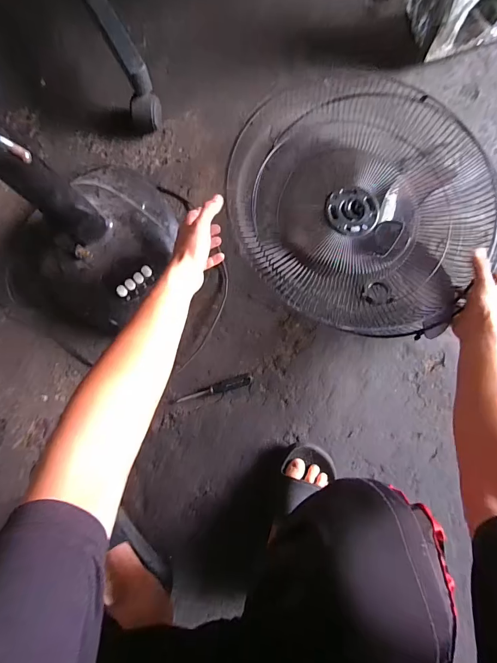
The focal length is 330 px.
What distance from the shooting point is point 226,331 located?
641 mm

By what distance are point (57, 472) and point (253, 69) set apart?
805 millimetres

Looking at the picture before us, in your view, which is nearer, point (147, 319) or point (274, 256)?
point (147, 319)

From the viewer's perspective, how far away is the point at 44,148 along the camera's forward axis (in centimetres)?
65.4

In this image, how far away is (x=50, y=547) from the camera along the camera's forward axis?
209mm

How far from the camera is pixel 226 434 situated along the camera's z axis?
0.630 metres

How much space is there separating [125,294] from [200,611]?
0.569 metres

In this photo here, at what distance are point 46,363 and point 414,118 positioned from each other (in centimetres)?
81.2

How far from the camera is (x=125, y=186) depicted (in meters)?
0.589

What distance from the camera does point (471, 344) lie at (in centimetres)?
47.1

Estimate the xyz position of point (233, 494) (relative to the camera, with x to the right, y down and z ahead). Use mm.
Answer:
(-28, 302, 619)

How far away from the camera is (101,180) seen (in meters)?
0.590

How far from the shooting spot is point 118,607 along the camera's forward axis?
487 mm

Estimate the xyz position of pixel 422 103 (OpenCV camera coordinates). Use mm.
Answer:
(308, -404, 593)

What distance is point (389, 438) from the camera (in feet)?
2.081

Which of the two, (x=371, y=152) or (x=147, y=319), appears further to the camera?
(x=371, y=152)

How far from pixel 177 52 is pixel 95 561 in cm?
84.6

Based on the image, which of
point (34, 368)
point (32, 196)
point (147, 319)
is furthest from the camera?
point (34, 368)

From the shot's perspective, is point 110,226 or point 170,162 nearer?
point 110,226

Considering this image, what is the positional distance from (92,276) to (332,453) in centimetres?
54.1

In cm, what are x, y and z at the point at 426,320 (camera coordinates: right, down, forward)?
(30.0, -1.8, 56.3)

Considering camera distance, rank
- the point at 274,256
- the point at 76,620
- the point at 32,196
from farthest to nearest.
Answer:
the point at 274,256
the point at 32,196
the point at 76,620

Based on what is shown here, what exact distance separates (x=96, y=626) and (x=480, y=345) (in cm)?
51.5
